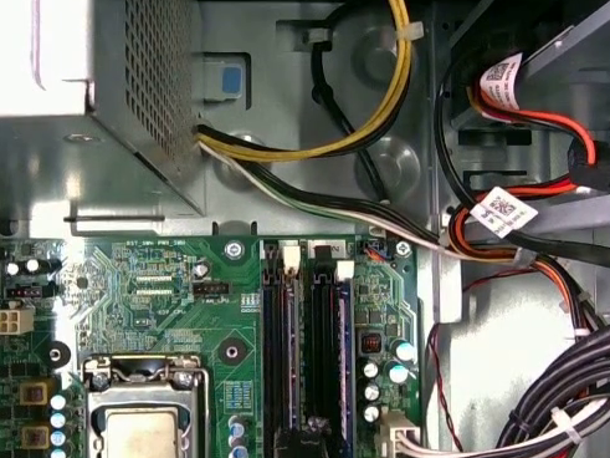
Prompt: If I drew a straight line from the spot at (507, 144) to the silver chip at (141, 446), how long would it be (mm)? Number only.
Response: 206

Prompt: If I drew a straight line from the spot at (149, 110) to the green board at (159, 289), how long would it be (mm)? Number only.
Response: 114

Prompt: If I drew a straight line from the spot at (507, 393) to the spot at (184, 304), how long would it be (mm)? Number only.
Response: 156

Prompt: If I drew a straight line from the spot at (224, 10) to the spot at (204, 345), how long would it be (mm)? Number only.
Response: 151

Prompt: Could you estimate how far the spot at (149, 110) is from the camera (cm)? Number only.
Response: 10.8

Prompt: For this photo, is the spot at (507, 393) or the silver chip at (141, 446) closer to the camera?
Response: silver chip at (141, 446)

